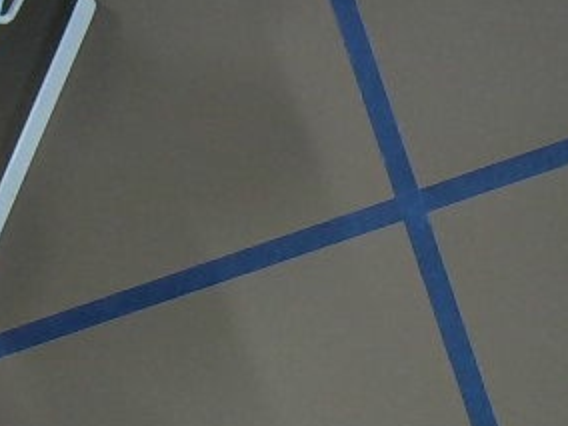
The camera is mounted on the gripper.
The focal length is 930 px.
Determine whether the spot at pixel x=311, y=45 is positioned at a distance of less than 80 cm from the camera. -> Yes
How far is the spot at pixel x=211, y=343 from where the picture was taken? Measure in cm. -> 38.0 cm
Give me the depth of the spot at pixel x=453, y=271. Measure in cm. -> 36.8 cm
